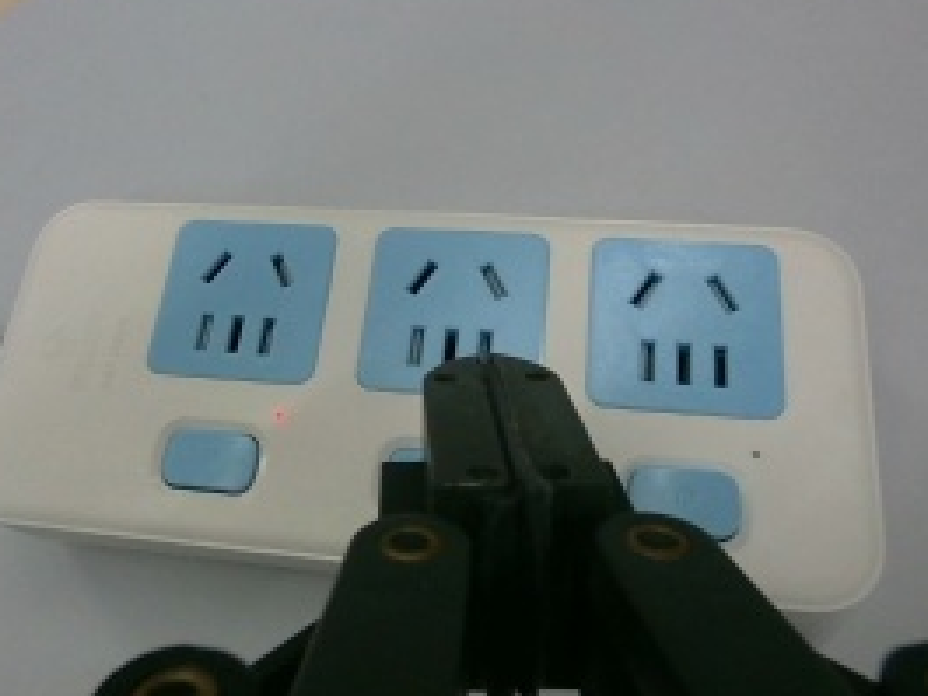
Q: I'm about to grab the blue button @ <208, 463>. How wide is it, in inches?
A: 0.5 in
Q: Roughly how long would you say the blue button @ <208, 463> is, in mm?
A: 18 mm
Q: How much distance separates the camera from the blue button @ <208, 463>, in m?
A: 0.140 m
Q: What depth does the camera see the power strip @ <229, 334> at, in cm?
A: 14.9 cm
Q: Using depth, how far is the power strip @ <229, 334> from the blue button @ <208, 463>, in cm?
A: 2.6 cm
